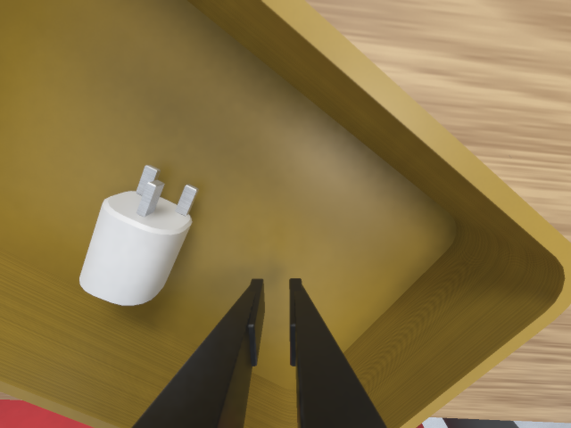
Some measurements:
Query: Can you tell me whether the plug at (136, 242) or the bin at (264, 207) is closer to the camera? Answer in a sentence.
Result: Comparing the plug at (136, 242) with the bin at (264, 207), the nearer to the camera is the plug.
Query: what depth is pixel (512, 389) at
Round it. Answer in a sentence.
Result: The distance from the camera to pixel (512, 389) comes out to 19 centimeters.
Query: Figure out whether pixel (127, 94) or pixel (369, 292) is nearer the camera. Answer in a sentence.
Result: Between pixel (369, 292) and pixel (127, 94), the lens is nearest to pixel (127, 94).
Query: How far apart are pixel (15, 269) and the plug at (136, 242) in real space, point to point? Round it. Answer in a sentence.
Result: The distance from pixel (15, 269) to the plug at (136, 242) is 10 centimeters.
Query: distance from camera to pixel (199, 242)? Round it. Answer in a sentence.
Result: Along the camera's viewing axis, pixel (199, 242) is 14 centimeters out.
Query: What's the z-distance of pixel (194, 266) from the camera? Round it. Answer in a sentence.
Result: From the lens, pixel (194, 266) is about 15 centimeters away.
Query: I'm wondering how far pixel (431, 302) is from the bin at (264, 207). Round it. Answer in a sentence.
Result: The straight-line distance between the bin at (264, 207) and pixel (431, 302) is 12 centimeters.
